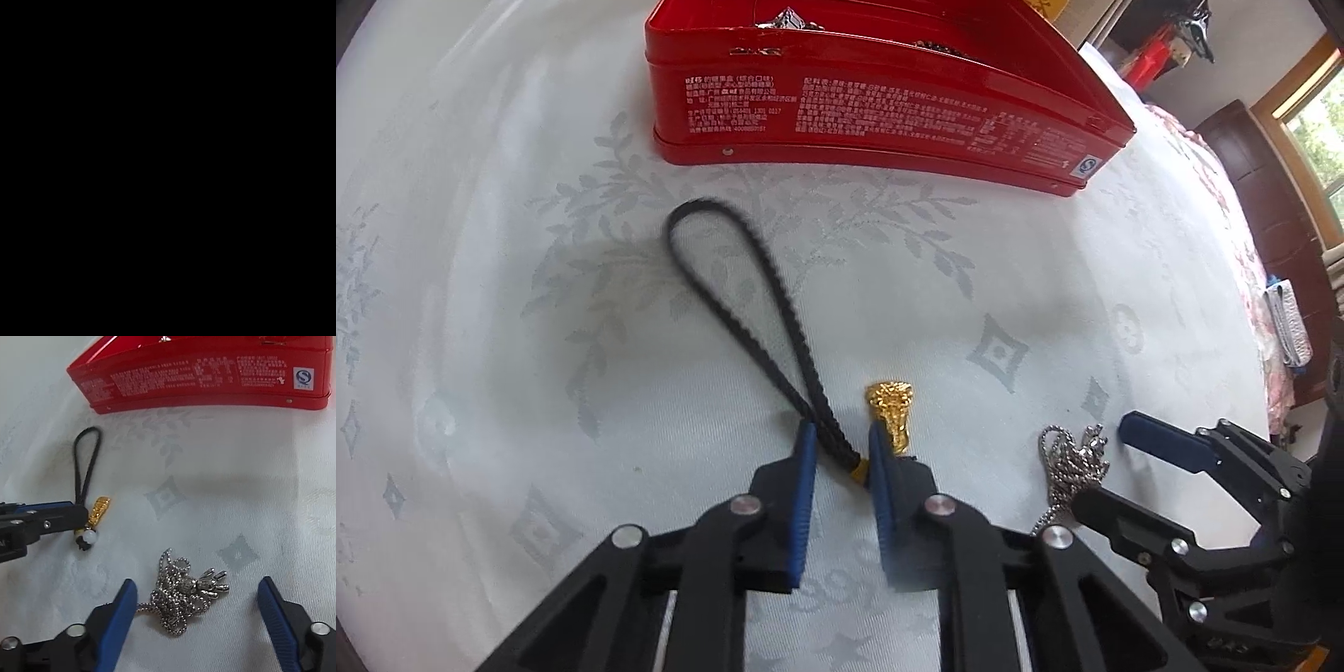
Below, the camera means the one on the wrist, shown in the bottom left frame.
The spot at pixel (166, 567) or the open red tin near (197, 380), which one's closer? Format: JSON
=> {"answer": "spot at pixel (166, 567)"}
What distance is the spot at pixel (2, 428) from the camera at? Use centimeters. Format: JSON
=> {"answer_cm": 45.7}
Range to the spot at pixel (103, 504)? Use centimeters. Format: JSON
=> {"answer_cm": 18.2}
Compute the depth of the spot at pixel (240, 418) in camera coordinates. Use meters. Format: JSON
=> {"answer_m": 0.179}
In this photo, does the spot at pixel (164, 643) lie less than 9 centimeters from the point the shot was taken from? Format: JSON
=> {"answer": false}
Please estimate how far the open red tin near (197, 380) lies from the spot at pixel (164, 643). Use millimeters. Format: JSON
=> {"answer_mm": 190}
